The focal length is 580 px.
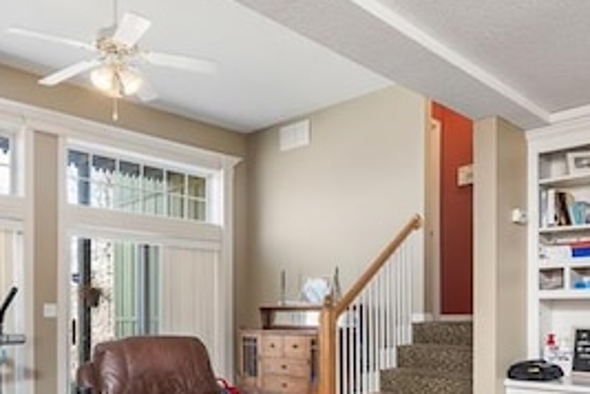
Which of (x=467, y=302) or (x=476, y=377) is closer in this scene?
(x=476, y=377)

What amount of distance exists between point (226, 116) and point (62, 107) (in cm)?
168

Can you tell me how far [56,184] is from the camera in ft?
15.1

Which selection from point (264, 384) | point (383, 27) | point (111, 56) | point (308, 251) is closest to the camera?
point (383, 27)

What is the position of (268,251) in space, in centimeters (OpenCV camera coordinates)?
(-32, 60, 622)

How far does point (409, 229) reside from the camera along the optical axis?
16.4ft

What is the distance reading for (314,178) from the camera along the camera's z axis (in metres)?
5.94

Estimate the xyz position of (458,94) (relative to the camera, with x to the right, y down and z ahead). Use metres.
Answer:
(0.85, -0.52, 3.42)

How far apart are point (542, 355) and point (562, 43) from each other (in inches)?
76.1

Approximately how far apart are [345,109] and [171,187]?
184 cm

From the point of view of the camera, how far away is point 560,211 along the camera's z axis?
391 centimetres

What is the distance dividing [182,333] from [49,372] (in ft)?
4.58

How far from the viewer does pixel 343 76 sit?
16.6 feet

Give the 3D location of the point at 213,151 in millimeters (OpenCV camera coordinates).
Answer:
(-874, -432, 6038)

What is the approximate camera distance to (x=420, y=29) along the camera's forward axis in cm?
279

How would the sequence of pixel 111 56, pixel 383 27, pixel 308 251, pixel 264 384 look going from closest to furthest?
pixel 383 27
pixel 111 56
pixel 264 384
pixel 308 251

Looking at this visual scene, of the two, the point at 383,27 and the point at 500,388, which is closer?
the point at 383,27

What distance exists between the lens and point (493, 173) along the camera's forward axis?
146 inches

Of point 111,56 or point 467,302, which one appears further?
point 467,302

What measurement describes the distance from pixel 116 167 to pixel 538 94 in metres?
3.43

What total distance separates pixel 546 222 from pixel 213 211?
3253 millimetres

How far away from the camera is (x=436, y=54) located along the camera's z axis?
114 inches

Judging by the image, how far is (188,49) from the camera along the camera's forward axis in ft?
14.0
